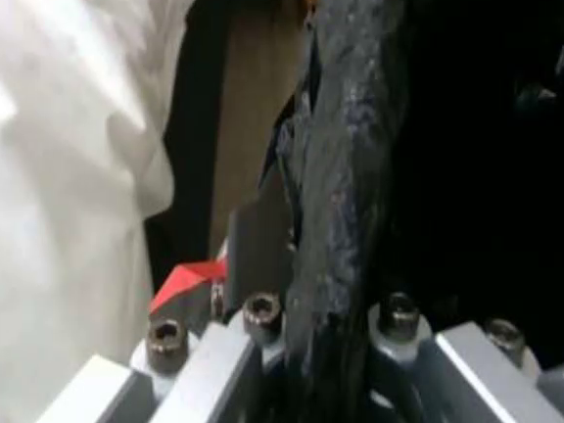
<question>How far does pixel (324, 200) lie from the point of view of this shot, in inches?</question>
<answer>It's 4 in away.</answer>
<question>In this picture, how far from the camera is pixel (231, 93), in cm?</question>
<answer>It's about 105 cm away.</answer>
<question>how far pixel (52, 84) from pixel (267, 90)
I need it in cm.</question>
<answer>approx 76 cm</answer>
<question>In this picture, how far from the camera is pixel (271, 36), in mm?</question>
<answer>1087 mm or so.</answer>
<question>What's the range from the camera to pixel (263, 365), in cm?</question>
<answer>Maybe 9 cm.</answer>
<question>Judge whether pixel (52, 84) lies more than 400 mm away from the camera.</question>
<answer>nope</answer>
